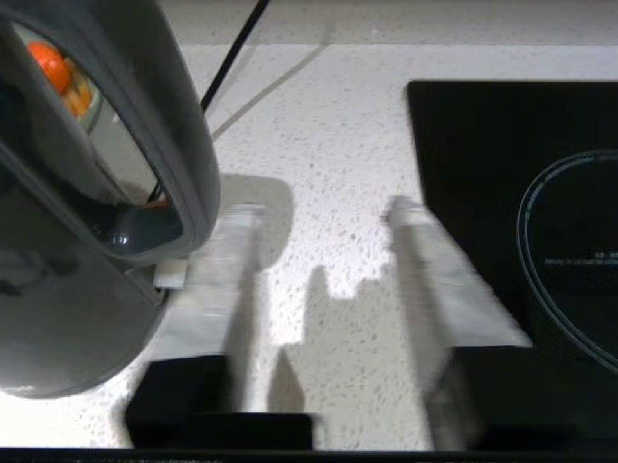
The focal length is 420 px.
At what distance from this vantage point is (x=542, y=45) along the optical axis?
415mm

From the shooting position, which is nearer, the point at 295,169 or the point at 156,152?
the point at 156,152

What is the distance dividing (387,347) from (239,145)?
202mm

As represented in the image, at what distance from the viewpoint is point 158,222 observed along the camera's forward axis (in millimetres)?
187

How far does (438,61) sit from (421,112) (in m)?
0.069

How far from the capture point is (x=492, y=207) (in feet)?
1.083

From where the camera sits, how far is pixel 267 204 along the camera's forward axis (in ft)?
1.078

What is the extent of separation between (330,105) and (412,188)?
0.108m

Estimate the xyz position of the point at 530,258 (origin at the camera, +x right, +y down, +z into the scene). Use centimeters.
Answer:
(16.0, 2.0, 31.0)

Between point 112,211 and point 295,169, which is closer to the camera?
point 112,211

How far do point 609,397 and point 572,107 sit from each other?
248 millimetres

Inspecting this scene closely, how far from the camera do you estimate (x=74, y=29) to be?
0.095m

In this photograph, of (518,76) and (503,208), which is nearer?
(503,208)

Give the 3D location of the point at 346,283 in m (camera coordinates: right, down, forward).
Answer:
(0.026, 0.037, 0.300)

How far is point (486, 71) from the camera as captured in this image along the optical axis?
39.9 centimetres

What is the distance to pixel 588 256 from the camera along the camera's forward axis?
0.313 m

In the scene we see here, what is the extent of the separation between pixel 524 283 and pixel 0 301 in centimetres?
31.0

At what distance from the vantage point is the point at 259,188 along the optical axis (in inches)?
13.20

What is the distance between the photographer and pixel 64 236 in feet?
0.544

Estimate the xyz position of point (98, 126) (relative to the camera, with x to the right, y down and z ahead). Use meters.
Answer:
(-0.188, -0.094, 0.361)

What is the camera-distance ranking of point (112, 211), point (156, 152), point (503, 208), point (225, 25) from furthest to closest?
point (225, 25), point (503, 208), point (112, 211), point (156, 152)

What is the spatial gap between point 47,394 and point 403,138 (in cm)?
32.1

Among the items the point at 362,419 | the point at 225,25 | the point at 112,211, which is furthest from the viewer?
the point at 225,25
